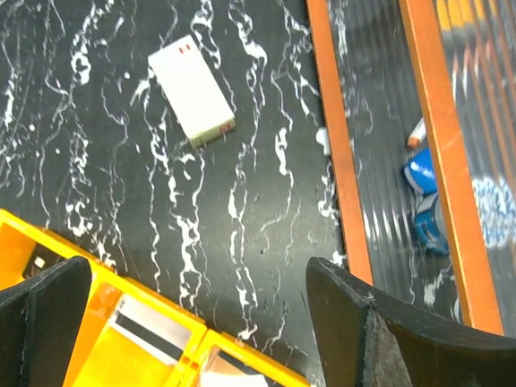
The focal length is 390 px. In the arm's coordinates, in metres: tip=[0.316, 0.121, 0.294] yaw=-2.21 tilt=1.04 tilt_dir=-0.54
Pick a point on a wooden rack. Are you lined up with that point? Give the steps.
Wooden rack: pixel (338, 152)
Spot straight below the gripper: (249, 275)
Gap right in the image ≈ 0.098 m
Gap up in the image ≈ 0.125 m
Image right, in the arm's axes = (cos(yaw), sin(yaw)) = (cos(-2.21), sin(-2.21)) = (-0.597, -0.803)
Image up, in the arm's axes = (-sin(yaw), cos(yaw)) = (0.803, -0.597)
Move = gap right * image right + gap up * image up = 0.098 * (-0.597, -0.803) + 0.125 * (0.803, -0.597) = (0.042, -0.153) m
New position = tip + move = (0.316, 0.121) + (0.042, -0.153) = (0.358, -0.032) m
Distance to move = sqrt(0.042^2 + (-0.153)^2) = 0.159 m
Lined up (within 0.02 m)? 0.159 >= 0.02, so no
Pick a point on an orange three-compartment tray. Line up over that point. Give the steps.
Orange three-compartment tray: pixel (1, 242)
Spot straight below the gripper: (249, 275)
Gap right in the image ≈ -0.250 m
Gap up in the image ≈ 0.035 m
Image right, in the arm's axes = (cos(yaw), sin(yaw)) = (cos(-2.21), sin(-2.21)) = (-0.597, -0.803)
Image up, in the arm's axes = (-sin(yaw), cos(yaw)) = (0.803, -0.597)
Move = gap right * image right + gap up * image up = -0.250 * (-0.597, -0.803) + 0.035 * (0.803, -0.597) = (0.177, 0.180) m
New position = tip + move = (0.316, 0.121) + (0.177, 0.180) = (0.493, 0.301) m
Distance to move = sqrt(0.177^2 + 0.180^2) = 0.252 m
Lined up before moving (within 0.02 m)? 0.252 >= 0.02, so no
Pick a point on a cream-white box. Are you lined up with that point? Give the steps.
Cream-white box: pixel (192, 90)
Spot straight below the gripper: (249, 275)
Gap right in the image ≈ -0.056 m
Gap up in the image ≈ 0.200 m
Image right, in the arm's axes = (cos(yaw), sin(yaw)) = (cos(-2.21), sin(-2.21)) = (-0.597, -0.803)
Image up, in the arm's axes = (-sin(yaw), cos(yaw)) = (0.803, -0.597)
Move = gap right * image right + gap up * image up = -0.056 * (-0.597, -0.803) + 0.200 * (0.803, -0.597) = (0.194, -0.074) m
New position = tip + move = (0.316, 0.121) + (0.194, -0.074) = (0.510, 0.047) m
Distance to move = sqrt(0.194^2 + (-0.074)^2) = 0.208 m
Lined up (within 0.02 m)? 0.208 >= 0.02, so no
